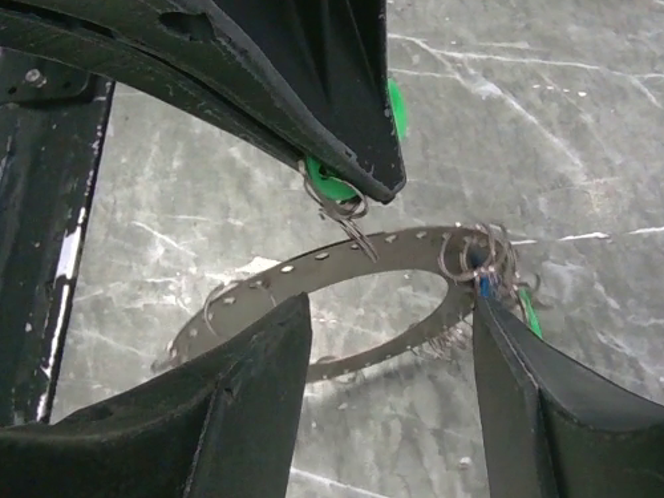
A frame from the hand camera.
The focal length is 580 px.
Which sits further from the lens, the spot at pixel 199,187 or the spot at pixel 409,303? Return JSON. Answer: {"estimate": "spot at pixel 199,187"}
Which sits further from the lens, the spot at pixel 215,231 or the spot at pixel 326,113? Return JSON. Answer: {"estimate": "spot at pixel 215,231"}
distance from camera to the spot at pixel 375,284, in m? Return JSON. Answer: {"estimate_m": 0.329}
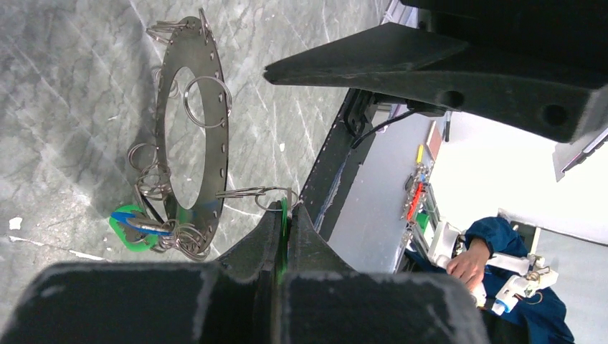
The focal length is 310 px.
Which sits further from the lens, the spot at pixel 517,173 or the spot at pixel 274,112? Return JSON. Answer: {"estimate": "spot at pixel 517,173"}
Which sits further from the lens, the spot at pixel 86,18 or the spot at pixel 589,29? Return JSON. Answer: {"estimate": "spot at pixel 86,18"}
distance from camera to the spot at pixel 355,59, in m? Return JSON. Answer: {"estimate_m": 0.129}
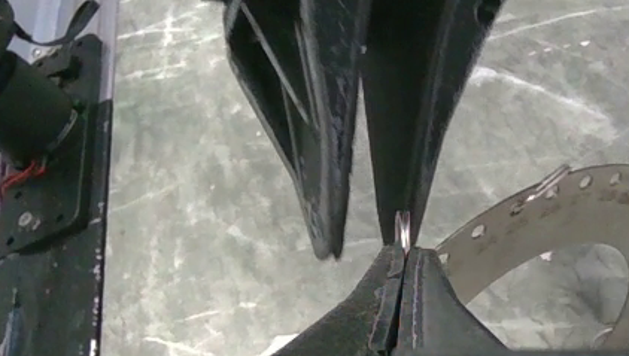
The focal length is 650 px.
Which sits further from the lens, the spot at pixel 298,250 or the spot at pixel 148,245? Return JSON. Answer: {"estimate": "spot at pixel 148,245"}
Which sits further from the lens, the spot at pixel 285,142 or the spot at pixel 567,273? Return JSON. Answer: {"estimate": "spot at pixel 567,273"}
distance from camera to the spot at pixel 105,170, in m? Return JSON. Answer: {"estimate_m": 0.487}
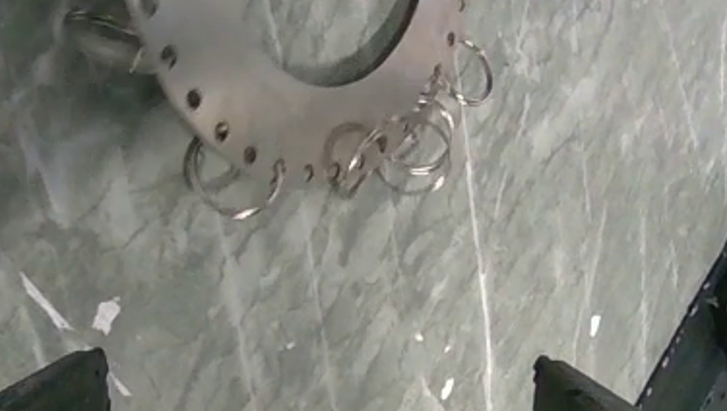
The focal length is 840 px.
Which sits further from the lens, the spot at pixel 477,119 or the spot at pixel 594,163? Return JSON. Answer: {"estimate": "spot at pixel 594,163"}
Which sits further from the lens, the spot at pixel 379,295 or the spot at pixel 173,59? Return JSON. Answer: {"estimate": "spot at pixel 379,295"}
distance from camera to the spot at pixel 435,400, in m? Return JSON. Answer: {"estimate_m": 0.291}
